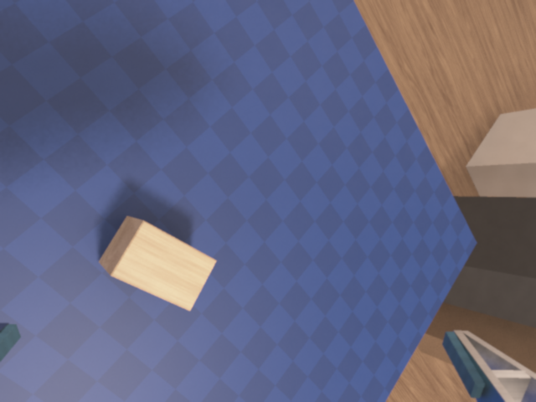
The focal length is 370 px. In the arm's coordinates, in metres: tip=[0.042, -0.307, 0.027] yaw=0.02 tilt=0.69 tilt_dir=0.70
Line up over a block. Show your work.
Block: at (157, 263)
Where the gripper would land if lowered vertically: (139, 266)
Error right in the picture ~ 0.008 m
Error up in the picture ~ 0.000 m
Picture right, in the arm's axes = (cos(yaw), sin(yaw)) = (cos(0.02), sin(0.02)) = (1.000, 0.020)
Picture up, in the arm's axes = (-sin(yaw), cos(yaw)) = (-0.020, 1.000)
Move = error right * picture right + error up * picture up = 0.008 * (1.000, 0.020) + 0.000 * (-0.020, 1.000) = (0.008, 0.000) m
Goal = tip + move = (0.042, -0.307) + (0.008, 0.000) = (0.050, -0.307) m
Distance to move = sqrt(0.008**2 + 0.000**2) = 0.008 m
Lined up to begin with (within 0.02 m)? 0.008 < 0.02, so yes
